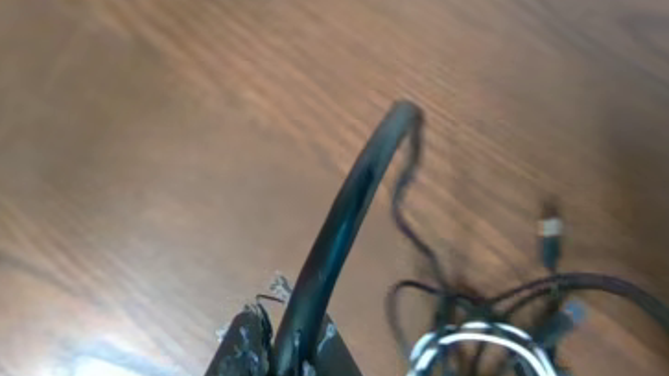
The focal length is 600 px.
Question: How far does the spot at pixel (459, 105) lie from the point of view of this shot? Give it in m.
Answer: About 0.482 m

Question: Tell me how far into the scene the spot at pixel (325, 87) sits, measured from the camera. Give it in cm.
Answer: About 47.7 cm

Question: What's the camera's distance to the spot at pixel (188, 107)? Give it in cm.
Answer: About 46.4 cm

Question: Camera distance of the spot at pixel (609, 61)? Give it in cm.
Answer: About 50.2 cm

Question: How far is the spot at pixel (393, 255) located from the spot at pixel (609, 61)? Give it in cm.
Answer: About 24.0 cm

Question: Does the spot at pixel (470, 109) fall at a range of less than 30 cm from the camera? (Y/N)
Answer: N

